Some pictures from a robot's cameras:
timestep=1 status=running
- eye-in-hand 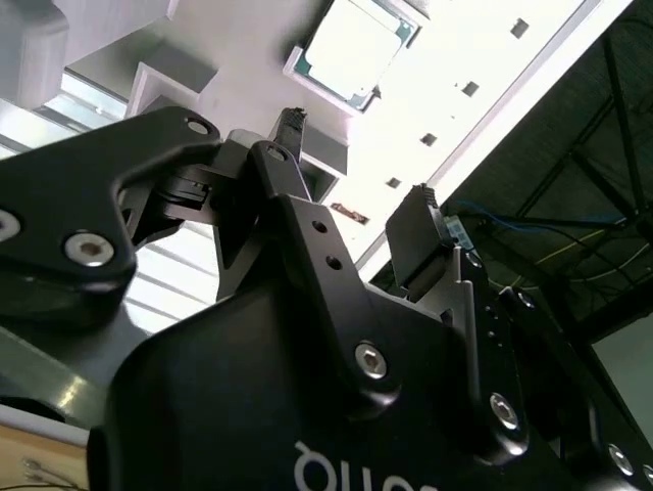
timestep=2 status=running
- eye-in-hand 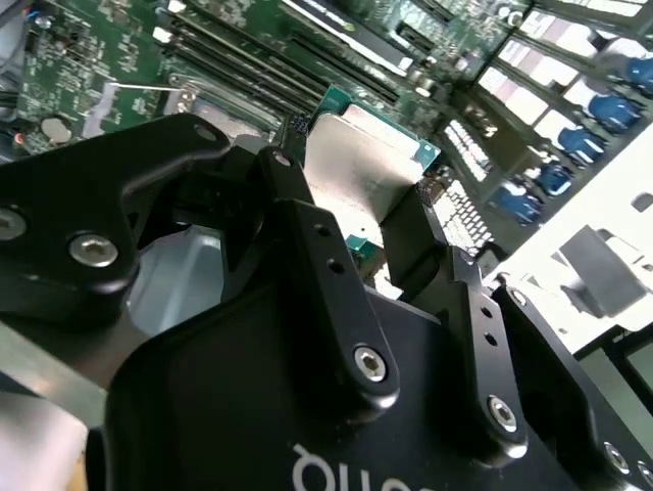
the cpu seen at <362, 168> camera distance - 14.9 centimetres.
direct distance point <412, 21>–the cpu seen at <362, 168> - 18.1 centimetres.
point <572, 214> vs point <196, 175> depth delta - 8.9 centimetres.
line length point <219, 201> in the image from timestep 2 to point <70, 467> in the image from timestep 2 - 43.1 centimetres.
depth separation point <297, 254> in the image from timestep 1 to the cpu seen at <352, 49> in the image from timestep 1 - 13.6 centimetres.
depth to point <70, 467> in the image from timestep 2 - 39.4 centimetres.
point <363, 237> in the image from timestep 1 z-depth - 32.8 centimetres.
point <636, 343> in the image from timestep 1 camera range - 106.3 centimetres.
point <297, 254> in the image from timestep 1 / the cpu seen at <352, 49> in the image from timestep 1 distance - 17.5 centimetres.
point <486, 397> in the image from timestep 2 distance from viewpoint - 7.6 centimetres.
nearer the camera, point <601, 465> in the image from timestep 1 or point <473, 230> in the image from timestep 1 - Point <601, 465> in the image from timestep 1.
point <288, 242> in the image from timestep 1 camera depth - 8.7 centimetres.
